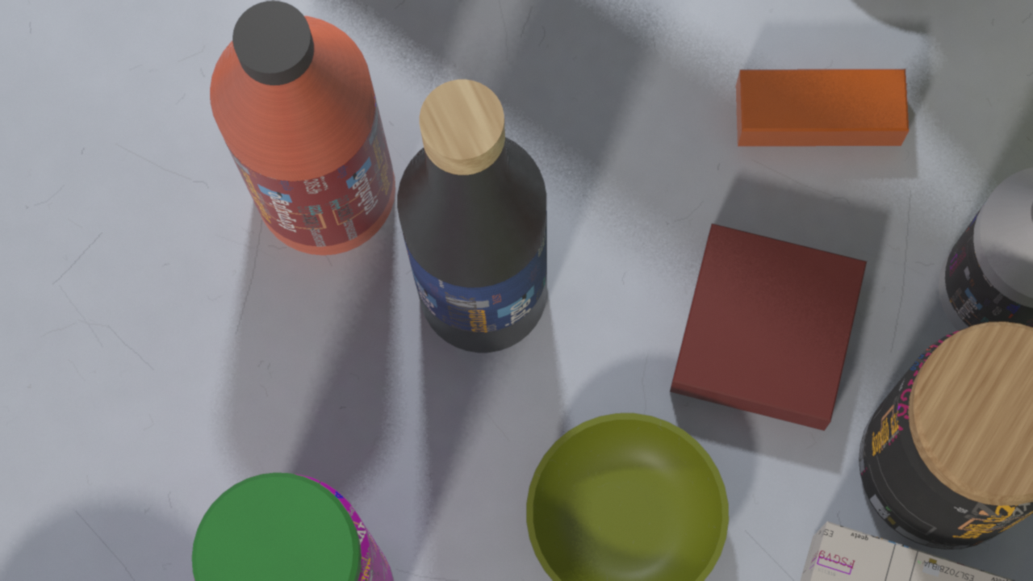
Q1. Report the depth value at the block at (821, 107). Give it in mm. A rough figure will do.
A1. 896 millimeters

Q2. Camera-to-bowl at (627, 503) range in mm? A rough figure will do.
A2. 868 millimeters

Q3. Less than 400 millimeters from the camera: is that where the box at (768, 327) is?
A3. nope

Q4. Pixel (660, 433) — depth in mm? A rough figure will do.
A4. 861 millimeters

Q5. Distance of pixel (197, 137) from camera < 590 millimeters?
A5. nope

